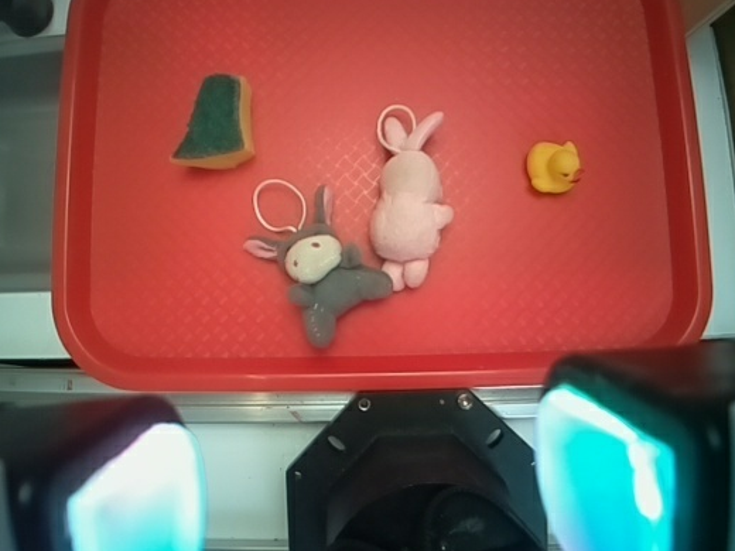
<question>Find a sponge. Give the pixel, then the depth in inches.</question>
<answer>column 218, row 122, 10 in</answer>
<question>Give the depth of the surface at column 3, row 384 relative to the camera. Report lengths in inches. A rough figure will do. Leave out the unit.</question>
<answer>11</answer>
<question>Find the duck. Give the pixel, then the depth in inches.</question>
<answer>column 553, row 168, 11 in</answer>
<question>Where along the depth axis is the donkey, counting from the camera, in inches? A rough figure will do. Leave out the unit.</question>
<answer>11</answer>
